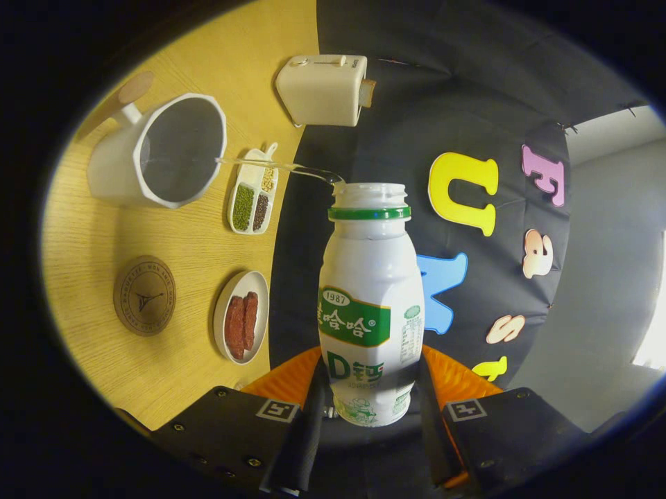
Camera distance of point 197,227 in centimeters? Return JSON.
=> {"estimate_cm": 31.7}
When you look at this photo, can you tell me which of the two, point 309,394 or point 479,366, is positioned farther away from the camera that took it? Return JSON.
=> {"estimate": "point 479,366"}
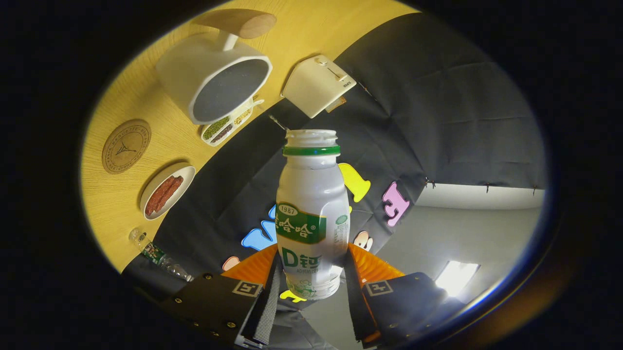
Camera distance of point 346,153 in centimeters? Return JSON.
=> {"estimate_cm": 97.7}
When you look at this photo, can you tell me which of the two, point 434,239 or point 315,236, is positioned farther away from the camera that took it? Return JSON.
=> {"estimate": "point 434,239"}
